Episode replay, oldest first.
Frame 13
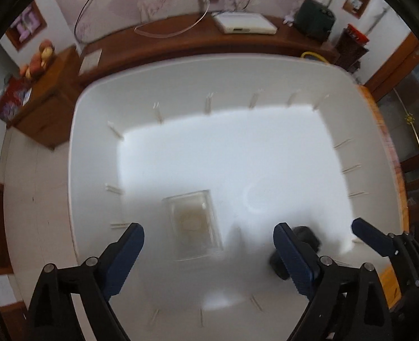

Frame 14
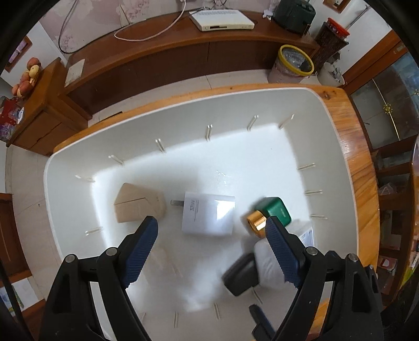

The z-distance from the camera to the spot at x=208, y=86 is nine hundred thirty-three millimetres.
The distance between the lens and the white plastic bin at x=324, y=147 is one hundred fifty-four millimetres.
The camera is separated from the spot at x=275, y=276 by one hundred forty millimetres.
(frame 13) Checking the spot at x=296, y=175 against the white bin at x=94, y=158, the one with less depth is the white bin at x=94, y=158.
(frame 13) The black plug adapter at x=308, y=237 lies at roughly one hundred fifty-four millimetres from the camera.
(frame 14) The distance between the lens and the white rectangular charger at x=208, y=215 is one hundred sixty-six millimetres.
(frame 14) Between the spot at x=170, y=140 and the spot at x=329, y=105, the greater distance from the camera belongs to the spot at x=329, y=105.
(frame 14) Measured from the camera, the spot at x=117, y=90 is seven hundred fifty-five millimetres away.
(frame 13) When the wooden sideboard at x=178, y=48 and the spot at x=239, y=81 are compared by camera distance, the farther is the wooden sideboard at x=178, y=48.
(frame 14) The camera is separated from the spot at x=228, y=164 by two hundred two millimetres.
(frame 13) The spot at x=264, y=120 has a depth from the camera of two hundred seventeen millimetres.
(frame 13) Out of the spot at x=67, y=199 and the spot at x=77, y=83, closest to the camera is the spot at x=77, y=83.
